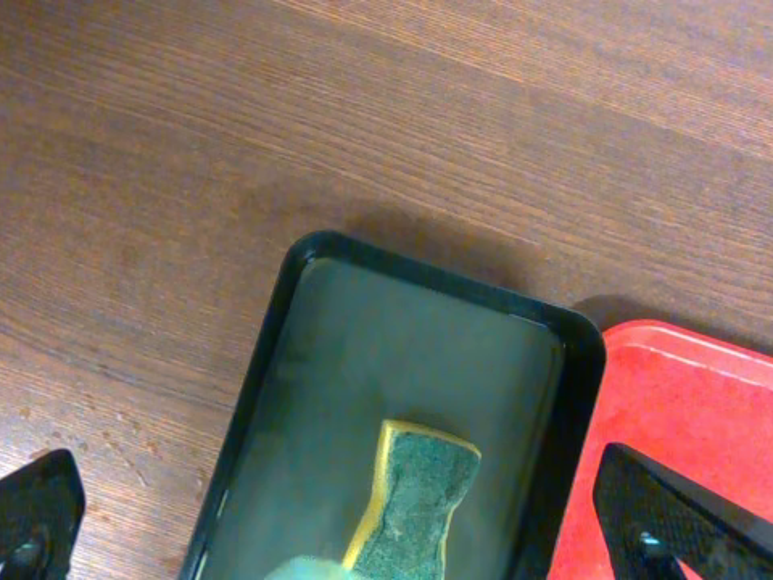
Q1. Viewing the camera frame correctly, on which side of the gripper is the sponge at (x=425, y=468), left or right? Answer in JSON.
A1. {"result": "right"}

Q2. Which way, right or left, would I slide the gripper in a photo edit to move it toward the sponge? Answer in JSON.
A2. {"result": "right"}

